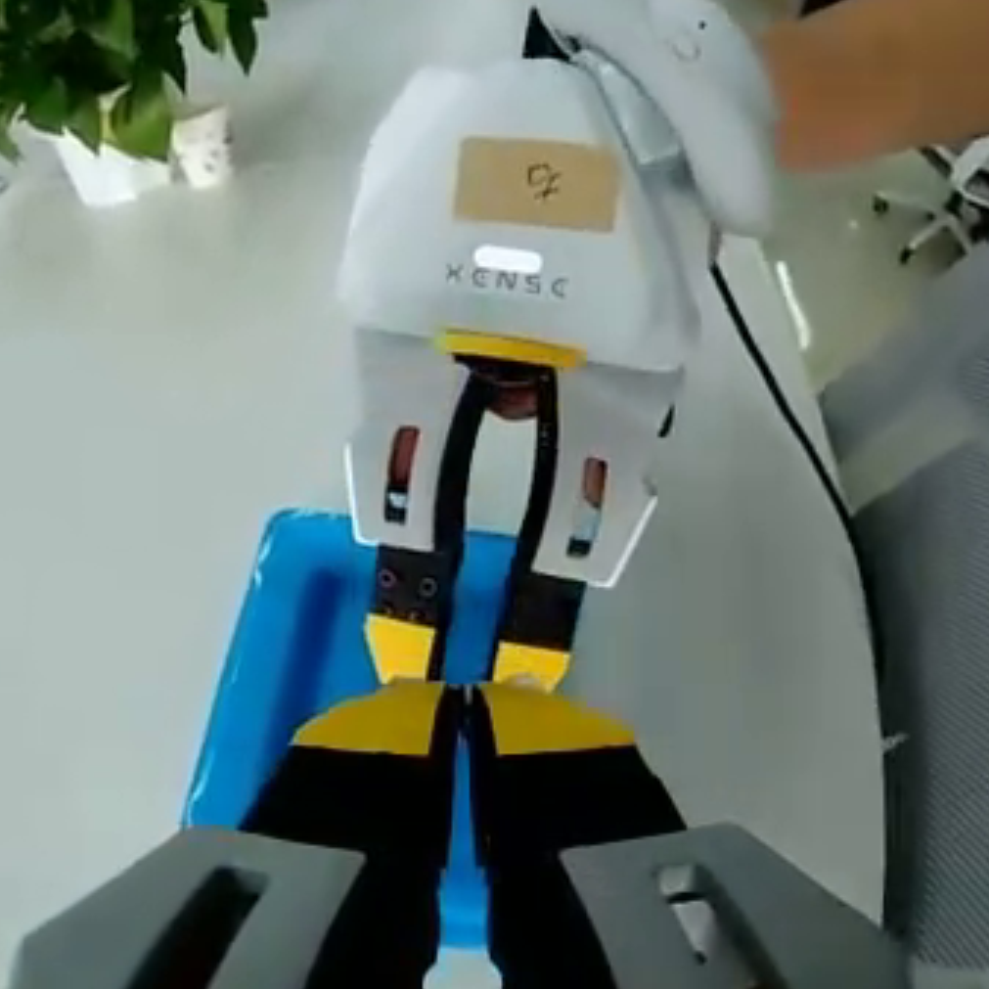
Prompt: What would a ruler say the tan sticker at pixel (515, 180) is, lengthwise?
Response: 2.5 cm

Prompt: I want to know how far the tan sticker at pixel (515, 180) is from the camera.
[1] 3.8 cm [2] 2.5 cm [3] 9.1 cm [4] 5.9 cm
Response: [3]

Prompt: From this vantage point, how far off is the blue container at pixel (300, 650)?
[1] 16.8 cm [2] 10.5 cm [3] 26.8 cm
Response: [3]

